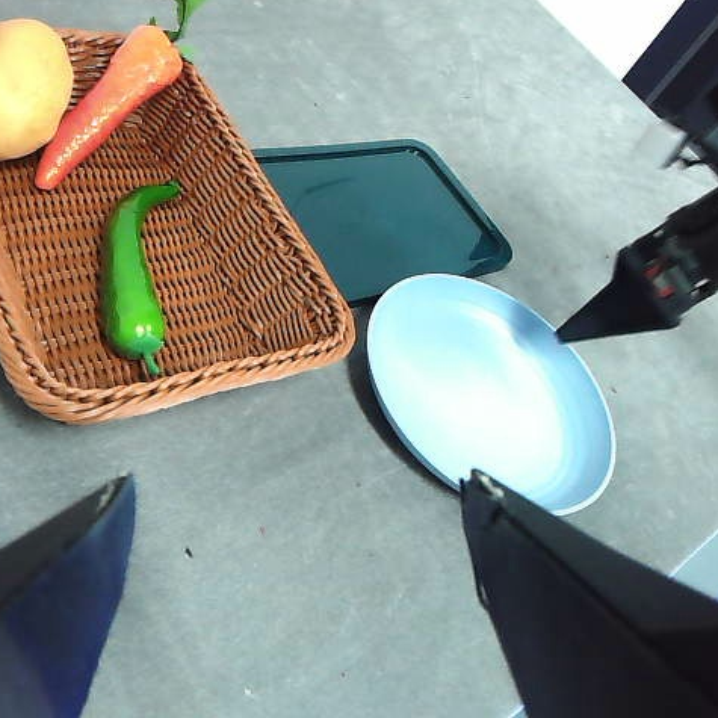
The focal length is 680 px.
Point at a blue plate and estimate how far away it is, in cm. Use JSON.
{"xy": [487, 389], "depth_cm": 51.2}
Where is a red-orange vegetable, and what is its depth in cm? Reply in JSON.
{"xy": [105, 103], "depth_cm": 44.9}
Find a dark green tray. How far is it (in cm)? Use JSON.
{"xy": [375, 203], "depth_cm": 59.4}
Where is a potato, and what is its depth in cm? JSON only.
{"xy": [11, 88], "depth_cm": 39.6}
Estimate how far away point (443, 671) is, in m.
0.37
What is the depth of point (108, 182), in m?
0.47
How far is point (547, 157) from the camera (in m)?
0.77
